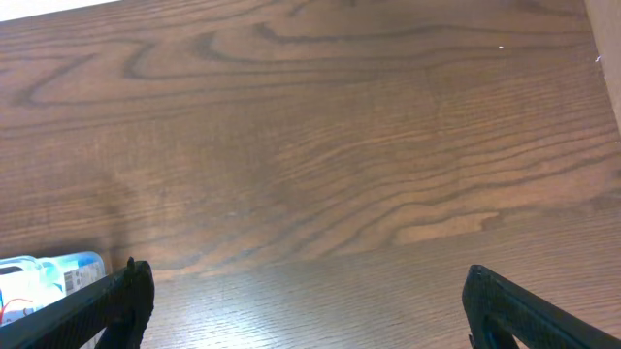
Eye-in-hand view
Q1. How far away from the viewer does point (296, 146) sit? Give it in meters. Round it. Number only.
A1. 0.37

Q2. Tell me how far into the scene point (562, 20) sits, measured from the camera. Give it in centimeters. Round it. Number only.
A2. 36

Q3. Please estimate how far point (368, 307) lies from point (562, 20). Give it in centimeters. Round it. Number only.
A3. 40

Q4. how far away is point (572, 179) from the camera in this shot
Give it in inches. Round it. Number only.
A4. 14

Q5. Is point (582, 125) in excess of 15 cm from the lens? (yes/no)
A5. Yes.

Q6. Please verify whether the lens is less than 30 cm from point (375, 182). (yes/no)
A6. No.

